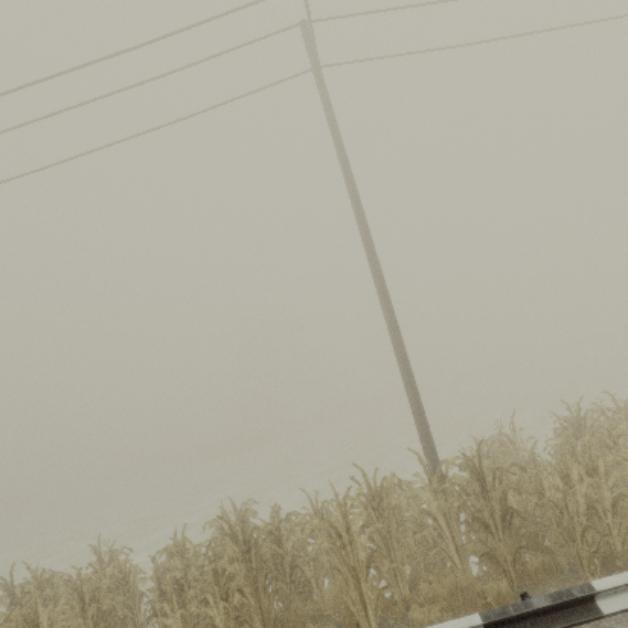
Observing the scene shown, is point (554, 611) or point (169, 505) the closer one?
point (554, 611)

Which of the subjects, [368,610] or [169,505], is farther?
[169,505]

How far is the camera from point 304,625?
648 cm

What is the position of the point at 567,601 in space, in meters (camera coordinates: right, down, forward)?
(2.11, 2.42, 3.85)

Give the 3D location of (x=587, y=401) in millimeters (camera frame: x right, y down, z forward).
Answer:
(13560, 4625, 24214)

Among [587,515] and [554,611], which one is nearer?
[554,611]

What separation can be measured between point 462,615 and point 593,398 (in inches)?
903

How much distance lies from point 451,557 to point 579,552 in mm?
1784

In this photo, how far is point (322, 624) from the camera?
659 centimetres

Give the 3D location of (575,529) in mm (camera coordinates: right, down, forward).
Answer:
(3298, 2782, 5956)

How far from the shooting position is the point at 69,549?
22.7m

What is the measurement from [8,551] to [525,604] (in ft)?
112

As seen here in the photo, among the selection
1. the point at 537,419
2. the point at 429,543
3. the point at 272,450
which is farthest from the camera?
the point at 272,450

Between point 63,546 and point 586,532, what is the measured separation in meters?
26.5

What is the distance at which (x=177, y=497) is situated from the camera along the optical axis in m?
31.5

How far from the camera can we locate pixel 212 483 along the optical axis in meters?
33.6

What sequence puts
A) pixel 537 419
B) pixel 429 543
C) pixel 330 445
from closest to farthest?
1. pixel 429 543
2. pixel 537 419
3. pixel 330 445

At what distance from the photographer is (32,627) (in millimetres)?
5705
